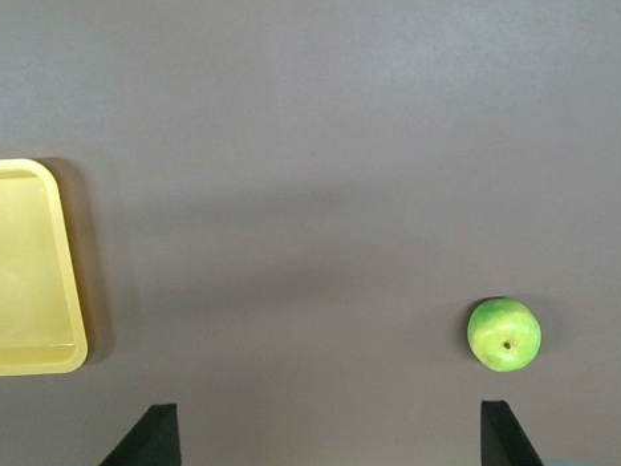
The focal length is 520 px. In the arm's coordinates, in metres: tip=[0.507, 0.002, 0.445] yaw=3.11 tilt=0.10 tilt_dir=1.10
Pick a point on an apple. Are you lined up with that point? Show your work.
Apple: at (503, 332)
Where the gripper would land: (366, 197)
Gap right in the image: about 0.152 m
Gap up in the image: about -0.143 m
Image right, in the arm's axes = (cos(yaw), sin(yaw)) = (cos(3.11), sin(3.11)) = (-1.000, 0.032)
Image up, in the arm's axes = (-sin(yaw), cos(yaw)) = (-0.032, -1.000)
Move = gap right * image right + gap up * image up = 0.152 * (-1.000, 0.032) + (-0.143) * (-0.032, -1.000) = (-0.147, 0.148) m
Target = tip + move = (0.507, 0.002) + (-0.147, 0.148) = (0.360, 0.150) m
Distance to move = sqrt((-0.147)^2 + 0.148^2) = 0.209 m
Lined up (within 0.02 m)? 0.209 >= 0.02, so no
